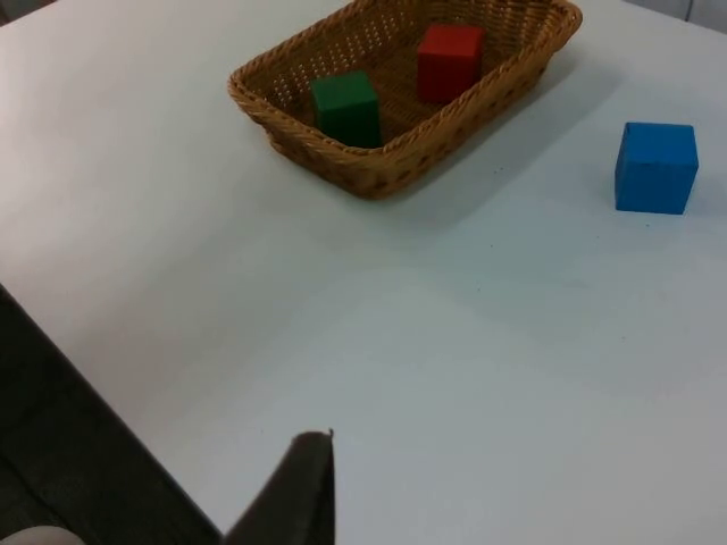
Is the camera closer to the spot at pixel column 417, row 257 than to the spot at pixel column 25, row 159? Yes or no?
yes
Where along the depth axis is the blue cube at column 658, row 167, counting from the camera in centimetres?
51.1
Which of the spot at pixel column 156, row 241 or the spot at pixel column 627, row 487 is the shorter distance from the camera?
spot at pixel column 627, row 487
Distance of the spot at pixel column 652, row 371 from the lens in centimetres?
45.2
